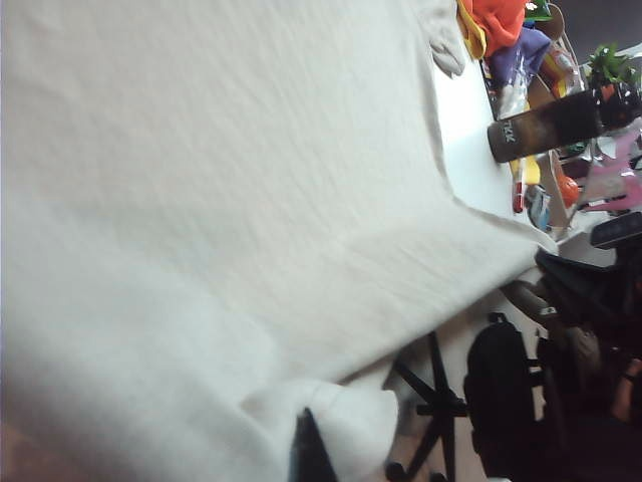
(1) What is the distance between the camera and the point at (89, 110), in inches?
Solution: 7.3
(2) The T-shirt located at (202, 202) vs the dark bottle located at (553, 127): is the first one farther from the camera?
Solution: no
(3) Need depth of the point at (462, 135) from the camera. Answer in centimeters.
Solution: 62.3
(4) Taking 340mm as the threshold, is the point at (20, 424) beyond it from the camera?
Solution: no
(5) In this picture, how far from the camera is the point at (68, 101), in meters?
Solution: 0.178
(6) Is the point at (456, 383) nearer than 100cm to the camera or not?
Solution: no
